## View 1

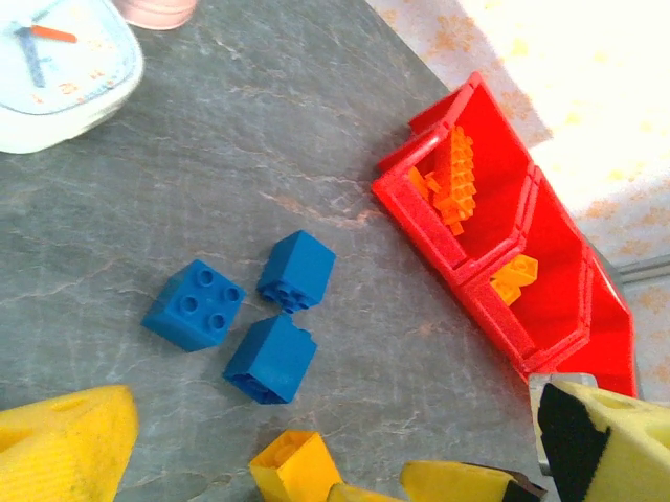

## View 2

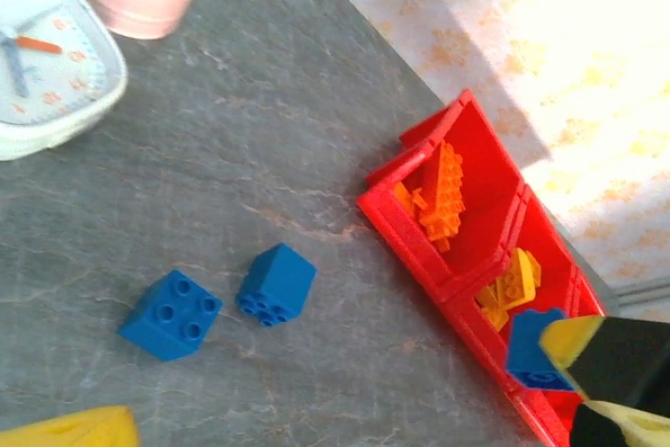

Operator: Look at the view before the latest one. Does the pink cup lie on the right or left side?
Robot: left
